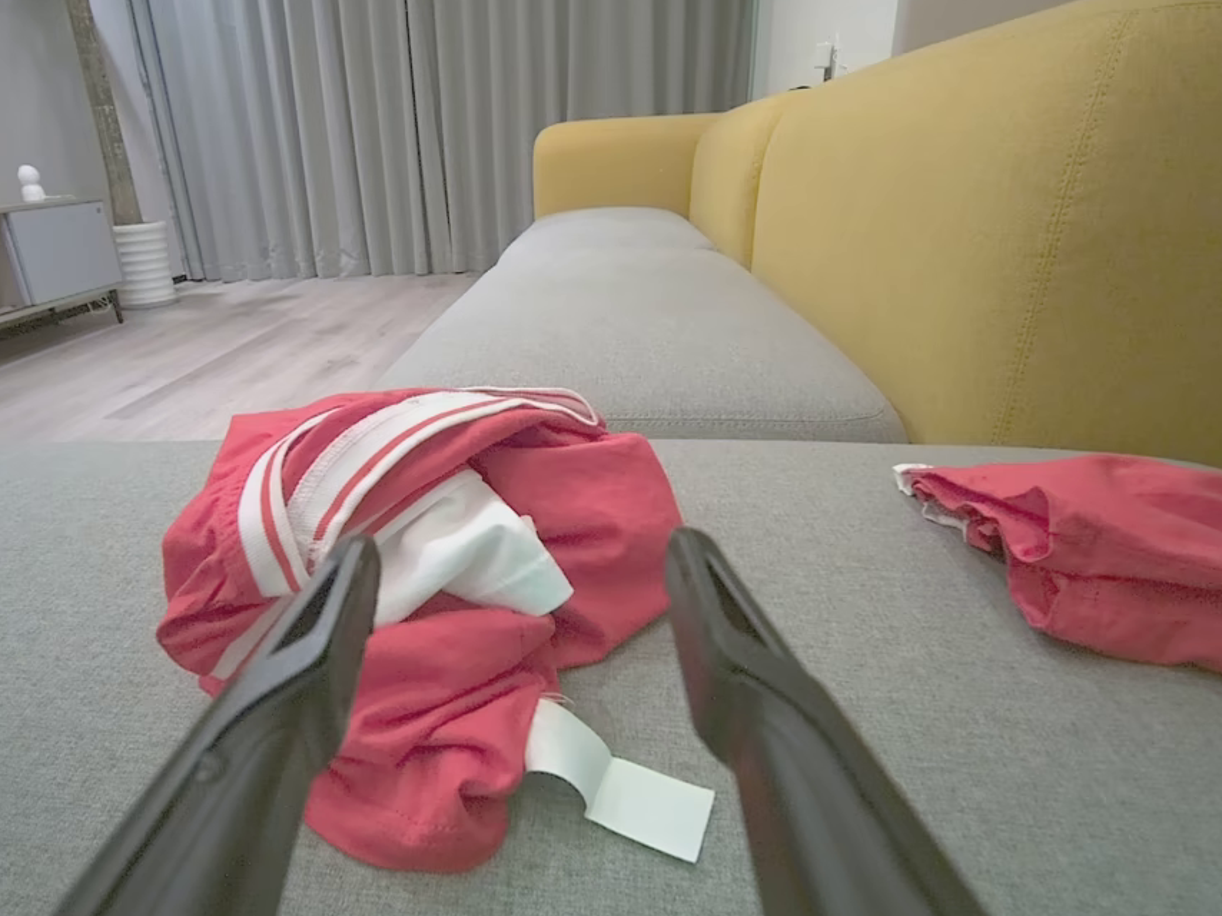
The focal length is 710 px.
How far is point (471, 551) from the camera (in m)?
0.24
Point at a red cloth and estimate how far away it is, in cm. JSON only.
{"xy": [1175, 568], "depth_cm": 24.9}
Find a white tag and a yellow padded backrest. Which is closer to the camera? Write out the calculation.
White tag: pixel (647, 805), depth: about 22.0 cm
Yellow padded backrest: pixel (1092, 232), depth: about 51.1 cm
Comparison: 22.0 < 51.1
Closer to the camera: white tag
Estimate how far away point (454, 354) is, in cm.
81.5
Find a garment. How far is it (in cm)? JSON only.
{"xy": [507, 530], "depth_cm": 23.9}
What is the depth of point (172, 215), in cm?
382.1
